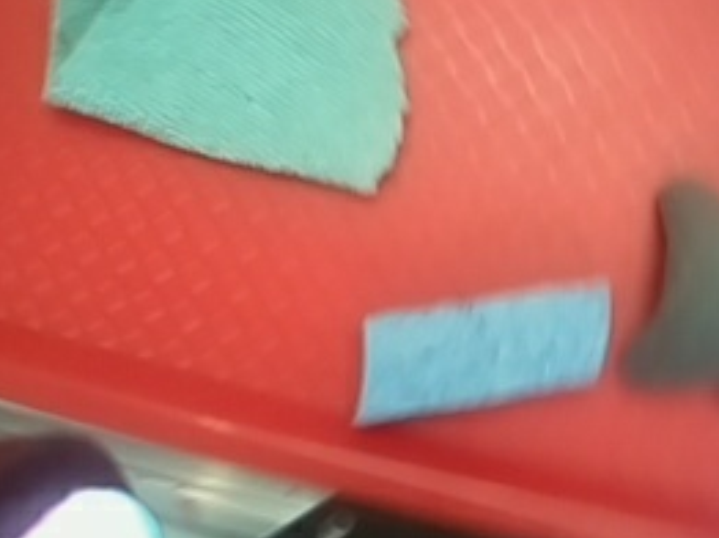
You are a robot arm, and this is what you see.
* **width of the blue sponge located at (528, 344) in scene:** 1 in.
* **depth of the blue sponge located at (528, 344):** 9 in.
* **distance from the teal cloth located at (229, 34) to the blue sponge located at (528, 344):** 5 in.
